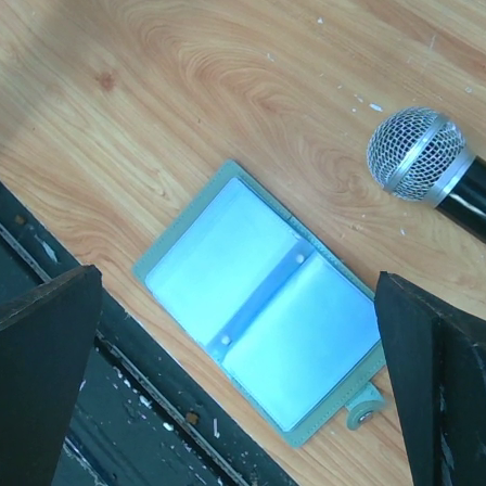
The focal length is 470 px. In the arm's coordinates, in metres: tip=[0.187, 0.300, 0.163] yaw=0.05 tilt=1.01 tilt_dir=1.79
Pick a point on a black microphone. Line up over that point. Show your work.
Black microphone: at (423, 165)
Going straight down, the gripper lands at: (309, 275)
Gap right in the picture ≈ 0.066 m
Gap up in the picture ≈ 0.055 m
Picture right, in the arm's axes = (cos(yaw), sin(yaw)) = (cos(0.05), sin(0.05)) = (0.999, 0.050)
Picture up, in the arm's axes = (-sin(yaw), cos(yaw)) = (-0.050, 0.999)
Move = gap right × picture right + gap up × picture up = 0.066 × (0.999, 0.050) + 0.055 × (-0.050, 0.999) = (0.063, 0.058) m
Target = tip + move = (0.187, 0.300) + (0.063, 0.058) = (0.250, 0.358) m
Length of the move = √(0.063² + 0.058²) = 0.086 m
Lined up to begin with (within 0.02 m)? 0.086 ≥ 0.02, so no
